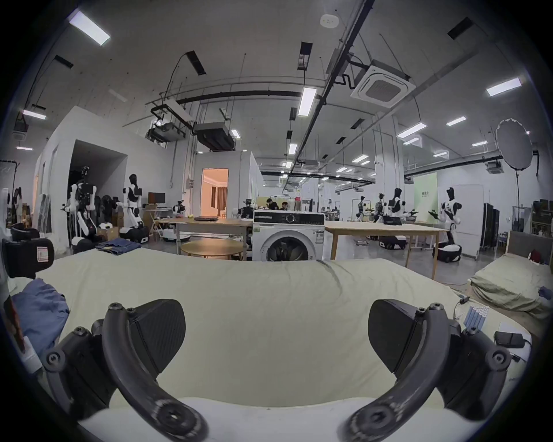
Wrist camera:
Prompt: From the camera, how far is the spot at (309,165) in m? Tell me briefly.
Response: The z-distance from the camera to the spot at (309,165) is 7.97 meters.

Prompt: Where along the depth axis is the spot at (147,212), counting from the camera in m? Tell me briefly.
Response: Relative to the camera, the spot at (147,212) sits at a depth of 3.71 meters.

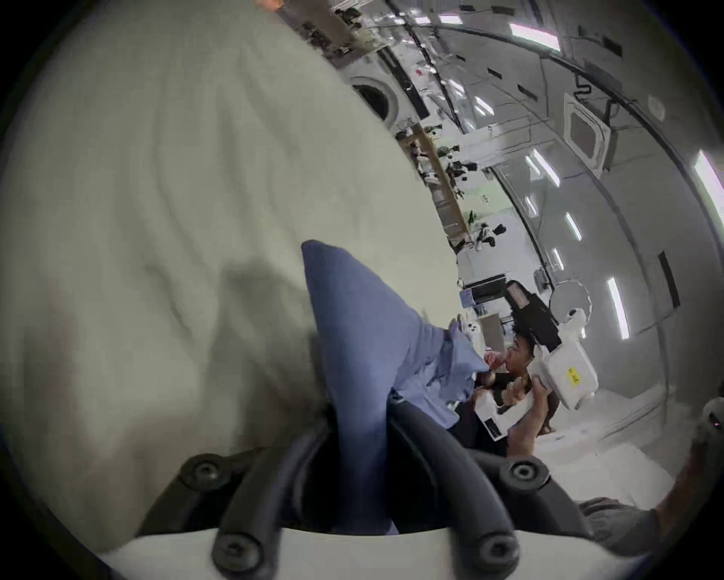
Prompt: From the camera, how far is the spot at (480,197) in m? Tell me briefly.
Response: The z-distance from the camera to the spot at (480,197) is 4.58 meters.

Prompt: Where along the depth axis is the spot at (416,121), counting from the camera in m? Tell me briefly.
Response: Relative to the camera, the spot at (416,121) sits at a depth of 1.11 meters.

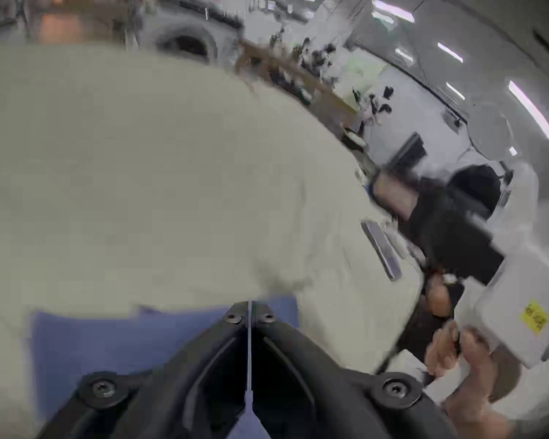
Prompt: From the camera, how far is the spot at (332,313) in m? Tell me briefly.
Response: The z-distance from the camera to the spot at (332,313) is 0.27 meters.

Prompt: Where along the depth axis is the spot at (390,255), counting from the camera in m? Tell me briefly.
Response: Relative to the camera, the spot at (390,255) sits at a depth of 0.48 meters.

